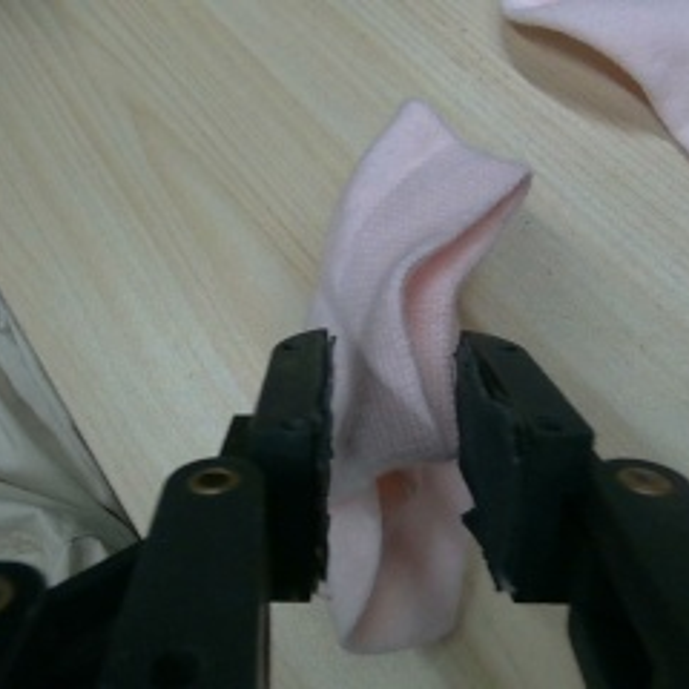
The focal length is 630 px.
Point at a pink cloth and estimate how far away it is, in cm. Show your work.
Pixel: (432, 199)
Edge pixels: (353, 650), (440, 123)
Span in the image = sqrt((440 - 353)**2 + (650 - 123)**2) = 534 px
Actual span ~ 9.1 cm
Distance from the camera = focal length * actual span / span in the image = 630 * 9.1 / 534 = 10.7 cm
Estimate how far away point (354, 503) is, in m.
0.102
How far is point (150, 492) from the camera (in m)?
0.160
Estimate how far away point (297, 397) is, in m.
0.081
